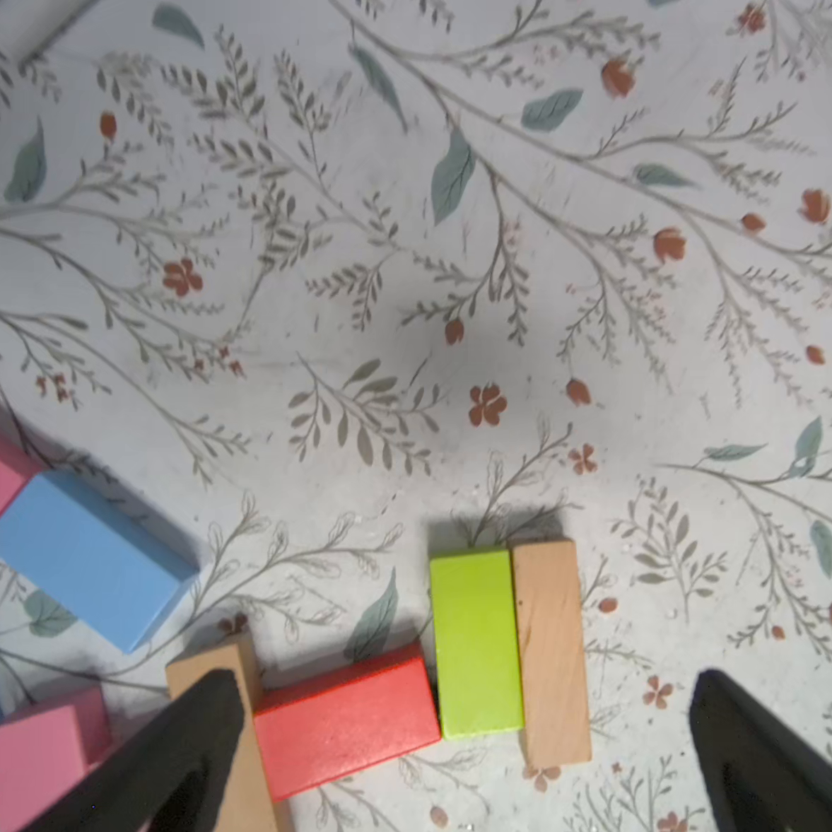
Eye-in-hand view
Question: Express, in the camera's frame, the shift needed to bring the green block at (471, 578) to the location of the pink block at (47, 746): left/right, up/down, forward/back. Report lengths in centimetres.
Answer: Left: 13.9 centimetres, down: 4.6 centimetres and back: 1.9 centimetres

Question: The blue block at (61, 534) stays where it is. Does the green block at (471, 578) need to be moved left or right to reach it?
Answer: Left

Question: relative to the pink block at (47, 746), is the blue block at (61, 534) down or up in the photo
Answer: Up

